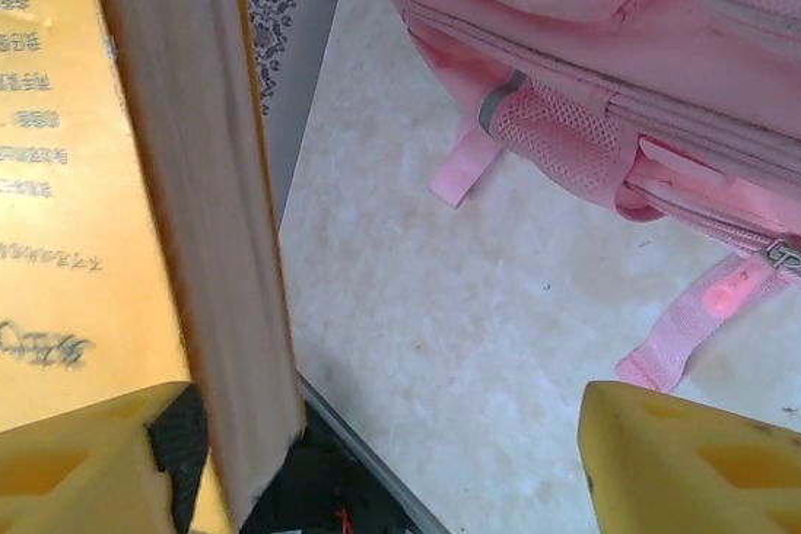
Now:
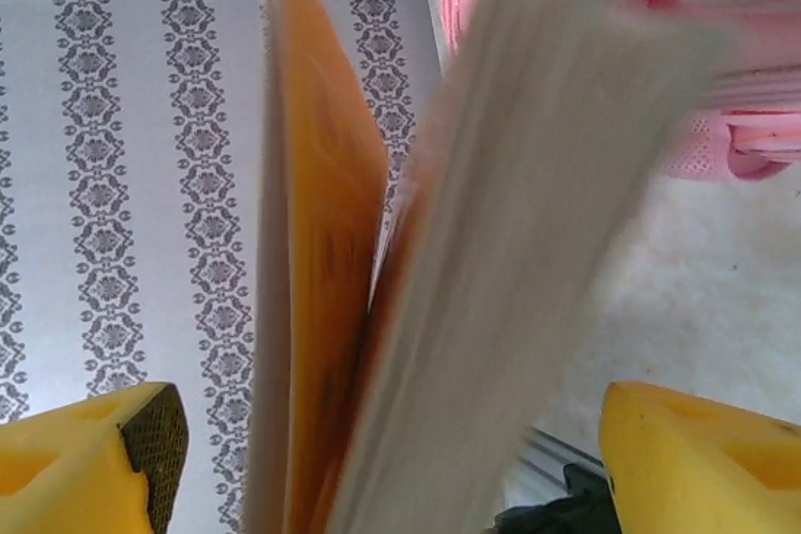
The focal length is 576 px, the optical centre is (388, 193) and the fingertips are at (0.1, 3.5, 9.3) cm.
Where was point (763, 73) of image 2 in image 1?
[716, 116]
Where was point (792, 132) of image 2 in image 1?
[690, 188]
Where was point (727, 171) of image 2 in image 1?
[611, 198]
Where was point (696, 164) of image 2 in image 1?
[584, 177]
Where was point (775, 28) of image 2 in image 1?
[761, 72]
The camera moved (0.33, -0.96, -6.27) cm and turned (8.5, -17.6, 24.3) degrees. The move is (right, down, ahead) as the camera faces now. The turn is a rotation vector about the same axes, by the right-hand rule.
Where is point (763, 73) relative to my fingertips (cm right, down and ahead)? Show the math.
Same point in image 1: (716, 116)
Lens distortion: small
Without the rotation = (716, 116) rotated by (-8.5, 17.6, -24.3) degrees = (924, -7)
Shift in x = 924 - 763 = 161 px
Pixels from centre = 924 - 388 = 536 px
Depth = (focal length * move right - pixels from centre * move ahead) / shift = (576 * 0.33 - 536 * (-6.27)) / 161 = (190.08 - (-3360.72)) / 161 = 3550.8 / 161 = 22.1 cm
Right of the camera ≈ 14.6 cm
Down from the camera ≈ -4.6 cm
From the fingertips = (right, down, depth) - fingertips = (14.6, -4.6, 22.1) - (0.1, 3.5, 9.3) = (14.5, -8.1, 12.8) cm
Between the fingers? no
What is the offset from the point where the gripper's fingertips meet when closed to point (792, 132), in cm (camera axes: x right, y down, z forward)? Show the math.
Same point in image 1: (690, 188)
Lens distortion: small
Without the rotation = (690, 188) rotated by (-8.5, 17.6, -24.3) degrees = (940, 84)
Shift in x = 940 - 792 = 148 px
Pixels from centre = 940 - 388 = 552 px
Depth = (focal length * move right - pixels from centre * move ahead) / shift = (576 * 0.33 - 552 * (-6.27)) / 148 = (190.08 - (-3461.04)) / 148 = 3651.12 / 148 = 24.7 cm
Right of the camera ≈ 17.6 cm
Down from the camera ≈ -2.7 cm
From the fingertips = (right, down, depth) - fingertips = (17.6, -2.7, 24.7) - (0.1, 3.5, 9.3) = (17.5, -6.2, 15.4) cm
Between the fingers? no
